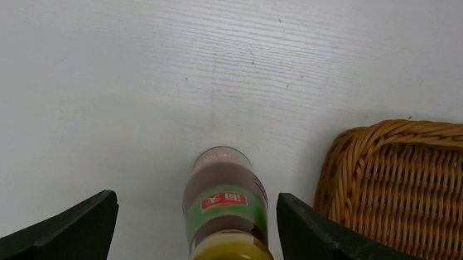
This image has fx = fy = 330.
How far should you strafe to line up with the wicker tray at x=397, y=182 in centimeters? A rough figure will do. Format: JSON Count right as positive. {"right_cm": 17}
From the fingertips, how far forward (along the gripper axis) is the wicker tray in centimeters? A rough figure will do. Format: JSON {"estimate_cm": 8}
